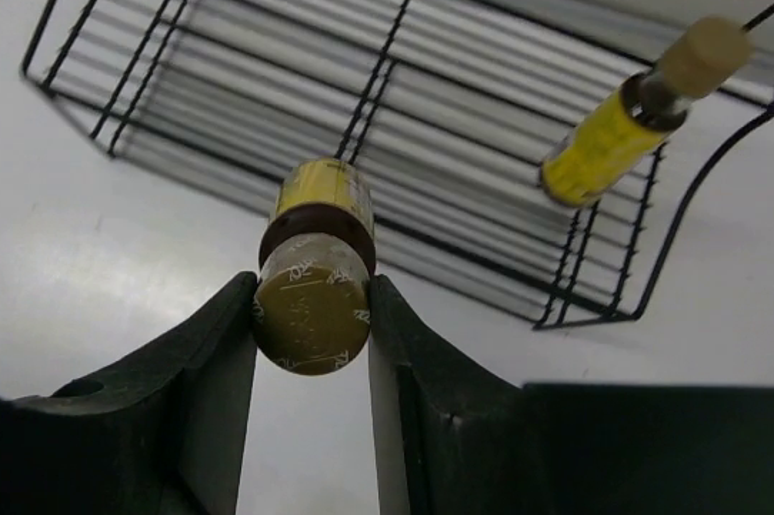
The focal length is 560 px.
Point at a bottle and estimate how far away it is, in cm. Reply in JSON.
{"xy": [650, 107], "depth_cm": 28.0}
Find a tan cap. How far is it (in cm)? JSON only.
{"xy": [713, 47], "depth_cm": 24.6}
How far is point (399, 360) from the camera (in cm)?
8.7
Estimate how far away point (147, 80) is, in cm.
53.9
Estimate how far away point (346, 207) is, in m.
0.173
